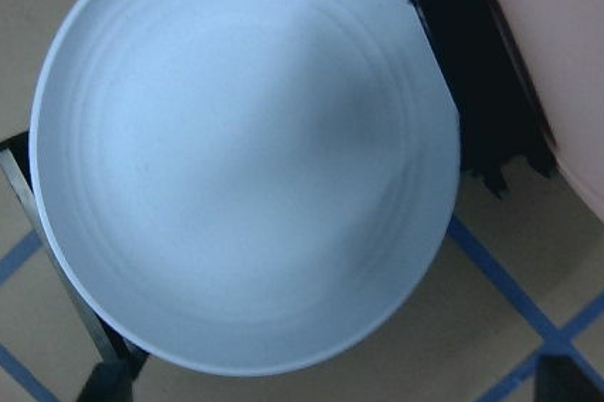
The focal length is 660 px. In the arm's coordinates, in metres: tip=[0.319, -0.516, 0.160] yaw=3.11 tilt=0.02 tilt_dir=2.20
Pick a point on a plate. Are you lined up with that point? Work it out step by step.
Plate: pixel (247, 130)
Going straight down, the gripper lands at: (301, 213)
Offset right in the image ≈ -0.024 m
Offset up in the image ≈ 0.041 m
Image right, in the arm's axes = (cos(yaw), sin(yaw)) = (cos(3.11), sin(3.11)) = (-1.000, 0.032)
Image up, in the arm's axes = (-sin(yaw), cos(yaw)) = (-0.032, -1.000)
Move = offset right × image right + offset up × image up = -0.024 × (-1.000, 0.032) + 0.041 × (-0.032, -1.000) = (0.023, -0.042) m
New position = tip + move = (0.319, -0.516) + (0.023, -0.042) = (0.342, -0.558) m
Distance to move = √(0.023² + (-0.042)²) = 0.048 m
Lined up (within 0.02 m)? 0.048 ≥ 0.02, so no
